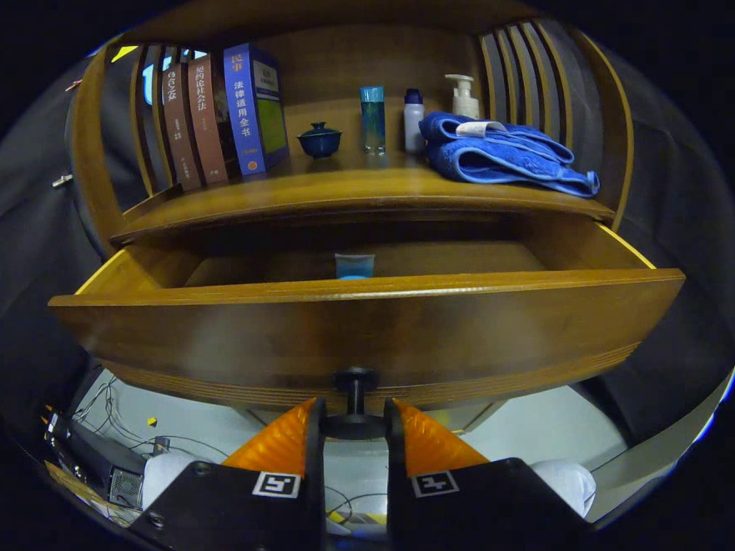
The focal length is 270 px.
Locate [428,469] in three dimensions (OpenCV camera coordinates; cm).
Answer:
(2.1, 7.1, 6.4)

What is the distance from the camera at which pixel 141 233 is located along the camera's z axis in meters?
0.205

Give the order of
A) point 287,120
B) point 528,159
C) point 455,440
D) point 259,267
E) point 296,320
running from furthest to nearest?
1. point 287,120
2. point 259,267
3. point 528,159
4. point 296,320
5. point 455,440

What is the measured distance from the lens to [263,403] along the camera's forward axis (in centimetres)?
13.8

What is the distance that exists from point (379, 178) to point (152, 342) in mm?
252

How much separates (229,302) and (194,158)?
1.178 feet

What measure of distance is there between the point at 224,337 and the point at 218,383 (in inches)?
2.28

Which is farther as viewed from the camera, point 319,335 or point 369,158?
point 369,158

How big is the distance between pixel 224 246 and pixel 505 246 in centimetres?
42.7

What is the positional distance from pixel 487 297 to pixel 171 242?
371 mm

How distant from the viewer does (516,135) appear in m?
0.235

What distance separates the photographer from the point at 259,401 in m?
0.138

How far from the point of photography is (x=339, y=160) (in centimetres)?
37.5

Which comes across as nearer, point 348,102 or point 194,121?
point 194,121

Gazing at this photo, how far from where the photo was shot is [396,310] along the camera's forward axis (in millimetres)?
111

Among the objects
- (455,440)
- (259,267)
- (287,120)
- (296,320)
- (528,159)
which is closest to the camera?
(455,440)

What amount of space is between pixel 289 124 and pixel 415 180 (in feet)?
1.286

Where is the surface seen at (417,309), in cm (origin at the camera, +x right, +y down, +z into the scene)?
(2.1, 1.6, 11.1)

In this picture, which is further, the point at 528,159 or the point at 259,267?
the point at 259,267

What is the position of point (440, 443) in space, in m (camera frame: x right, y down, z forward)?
(0.029, 0.072, 0.082)

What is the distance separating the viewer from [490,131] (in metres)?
0.234

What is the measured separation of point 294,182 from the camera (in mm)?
269

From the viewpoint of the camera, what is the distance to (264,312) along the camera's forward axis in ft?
0.363
